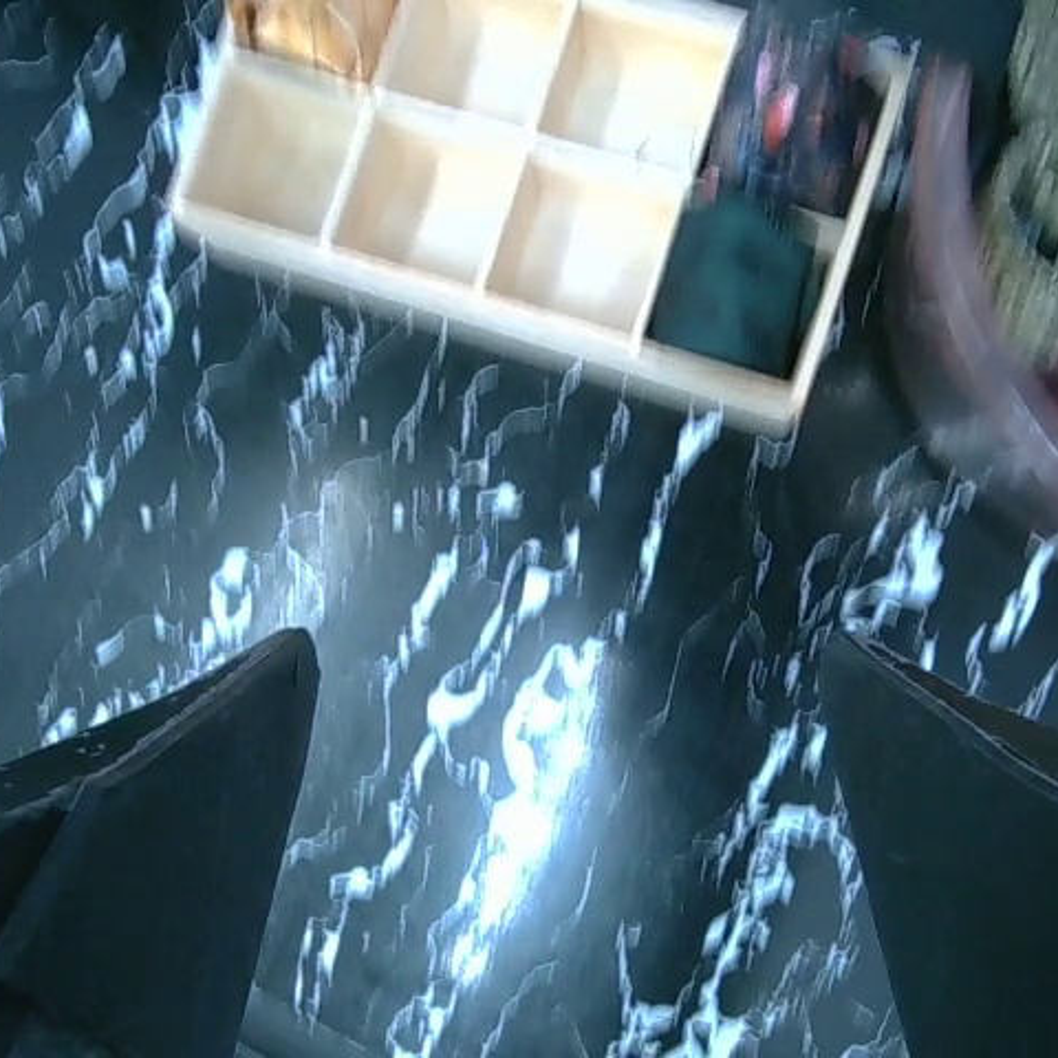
Query: will need to grip the green fabric, how wide is it
A rough figure will do.
Result: 65 millimeters
